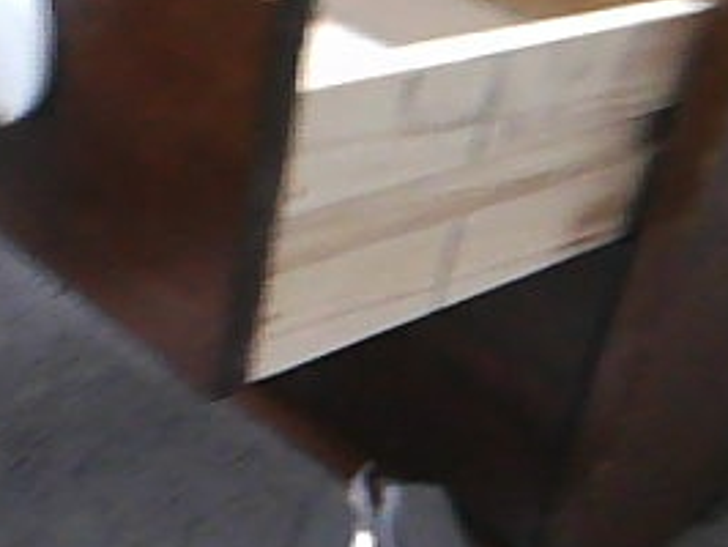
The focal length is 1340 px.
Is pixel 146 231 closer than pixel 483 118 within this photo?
Yes

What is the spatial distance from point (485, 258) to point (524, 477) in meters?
0.095

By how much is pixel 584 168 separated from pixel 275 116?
0.107 metres

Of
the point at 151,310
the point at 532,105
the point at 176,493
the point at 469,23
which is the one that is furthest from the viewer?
the point at 469,23

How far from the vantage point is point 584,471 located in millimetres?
356

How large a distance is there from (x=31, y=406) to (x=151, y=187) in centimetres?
20.1

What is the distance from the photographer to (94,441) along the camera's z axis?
418 millimetres

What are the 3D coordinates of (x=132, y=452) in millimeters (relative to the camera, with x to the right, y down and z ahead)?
(-71, 55, 416)

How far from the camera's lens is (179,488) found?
1.327 feet

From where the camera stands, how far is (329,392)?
0.415m

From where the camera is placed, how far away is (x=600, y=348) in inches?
13.68

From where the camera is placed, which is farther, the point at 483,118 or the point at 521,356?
the point at 521,356

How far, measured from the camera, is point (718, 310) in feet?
1.199

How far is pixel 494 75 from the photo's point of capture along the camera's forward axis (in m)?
0.269

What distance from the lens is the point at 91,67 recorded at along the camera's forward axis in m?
0.253

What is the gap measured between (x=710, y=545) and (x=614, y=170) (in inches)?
6.33

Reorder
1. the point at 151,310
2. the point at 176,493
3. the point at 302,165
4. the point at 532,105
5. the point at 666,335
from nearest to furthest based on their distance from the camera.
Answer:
the point at 302,165, the point at 151,310, the point at 532,105, the point at 666,335, the point at 176,493

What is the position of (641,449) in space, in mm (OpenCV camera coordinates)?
(76, 48, 370)

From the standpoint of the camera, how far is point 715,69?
0.317 metres

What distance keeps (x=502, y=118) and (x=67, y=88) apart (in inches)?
3.48

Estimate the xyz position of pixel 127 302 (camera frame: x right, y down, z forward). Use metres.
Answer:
(-0.046, 0.006, 0.262)

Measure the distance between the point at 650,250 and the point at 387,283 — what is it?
9.0cm

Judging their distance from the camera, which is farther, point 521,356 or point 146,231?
point 521,356
